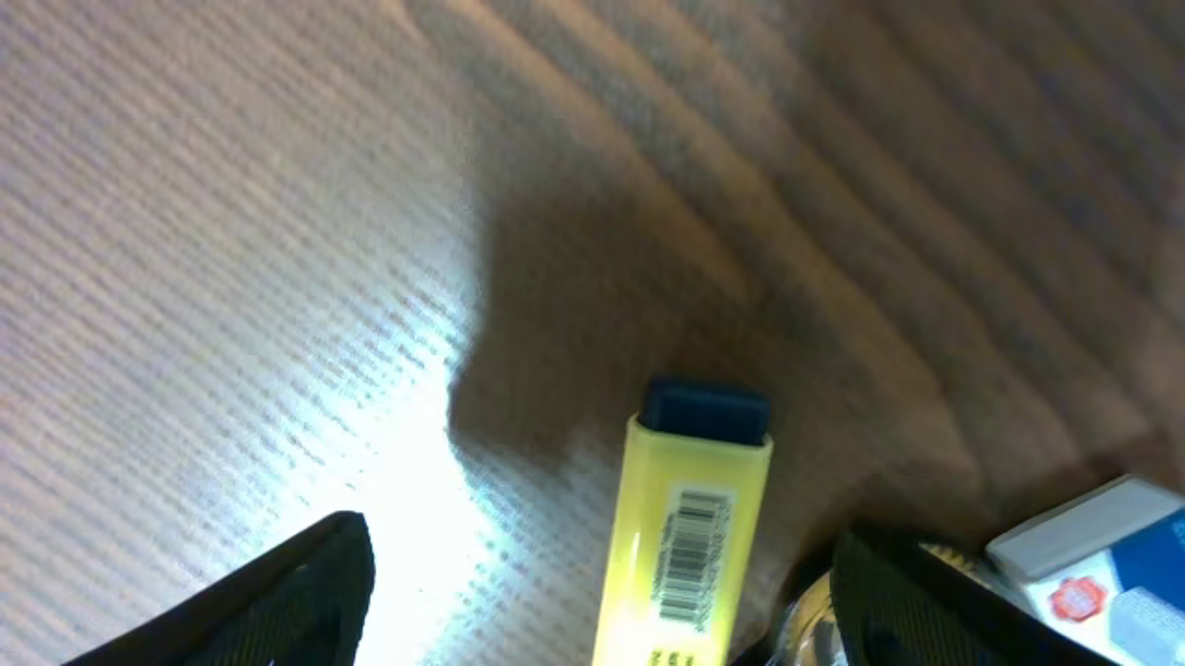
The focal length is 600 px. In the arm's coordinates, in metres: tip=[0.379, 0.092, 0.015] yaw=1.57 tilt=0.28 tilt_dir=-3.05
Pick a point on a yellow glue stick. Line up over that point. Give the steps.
Yellow glue stick: at (695, 544)
Spot straight below the gripper: (595, 478)
Error right in the picture ≈ 0.019 m
Error up in the picture ≈ -0.006 m
Picture right, in the arm's axes = (cos(yaw), sin(yaw)) = (cos(1.57), sin(1.57)) = (0.001, 1.000)
Picture up, in the arm's axes = (-sin(yaw), cos(yaw)) = (-1.000, 0.001)
Move = error right · picture right + error up · picture up = 0.019 · (0.001, 1.000) + (-0.006) · (-1.000, 0.001) = (0.006, 0.019) m
New position = tip + move = (0.379, 0.092) + (0.006, 0.019) = (0.385, 0.111) m
Distance to move = √(0.006² + 0.019²) = 0.01992 m
Lined up already (within 0.02 m)? 0.01992 < 0.02, so yes
